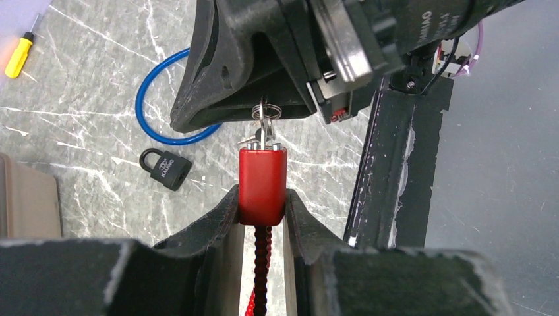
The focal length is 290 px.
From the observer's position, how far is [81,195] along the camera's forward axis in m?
0.496

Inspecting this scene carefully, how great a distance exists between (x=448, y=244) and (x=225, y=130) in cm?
42.0

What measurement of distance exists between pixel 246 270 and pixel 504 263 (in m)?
0.408

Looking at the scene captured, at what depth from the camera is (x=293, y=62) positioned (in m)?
0.086

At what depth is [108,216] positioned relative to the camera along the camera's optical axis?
48.5 centimetres

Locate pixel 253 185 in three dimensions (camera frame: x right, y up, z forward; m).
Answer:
(-0.010, -0.010, 0.111)

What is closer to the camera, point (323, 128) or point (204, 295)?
point (204, 295)

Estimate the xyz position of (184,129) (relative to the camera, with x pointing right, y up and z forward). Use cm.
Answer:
(-5.3, 1.7, 16.2)

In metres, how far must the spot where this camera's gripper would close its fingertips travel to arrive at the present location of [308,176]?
0.348

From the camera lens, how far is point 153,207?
487 millimetres

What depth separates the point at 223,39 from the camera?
92 mm

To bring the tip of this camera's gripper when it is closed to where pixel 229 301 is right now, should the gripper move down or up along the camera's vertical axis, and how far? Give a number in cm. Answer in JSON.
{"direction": "down", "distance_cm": 3.2}

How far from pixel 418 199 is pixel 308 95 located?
426 mm

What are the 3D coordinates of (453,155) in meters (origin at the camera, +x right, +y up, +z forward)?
(0.303, 0.008, 0.489)

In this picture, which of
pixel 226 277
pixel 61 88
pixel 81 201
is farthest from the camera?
pixel 61 88

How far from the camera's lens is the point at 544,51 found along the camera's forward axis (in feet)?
1.758

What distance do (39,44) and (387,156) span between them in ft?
2.375

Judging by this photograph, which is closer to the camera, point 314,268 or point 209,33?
point 314,268

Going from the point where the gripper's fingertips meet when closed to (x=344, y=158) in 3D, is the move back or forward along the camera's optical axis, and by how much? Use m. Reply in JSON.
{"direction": "forward", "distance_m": 0.349}

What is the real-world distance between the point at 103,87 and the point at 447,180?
2.149ft

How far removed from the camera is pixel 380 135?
19.89 inches

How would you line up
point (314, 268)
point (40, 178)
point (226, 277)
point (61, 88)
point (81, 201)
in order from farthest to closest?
point (61, 88)
point (81, 201)
point (40, 178)
point (226, 277)
point (314, 268)

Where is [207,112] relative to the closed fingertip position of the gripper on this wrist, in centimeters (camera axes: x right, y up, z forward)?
(-3.1, 4.2, 0.1)

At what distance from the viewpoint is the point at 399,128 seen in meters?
0.506

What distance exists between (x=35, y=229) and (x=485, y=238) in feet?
2.285

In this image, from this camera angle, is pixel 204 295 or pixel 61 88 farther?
pixel 61 88

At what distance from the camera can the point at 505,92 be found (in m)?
0.517
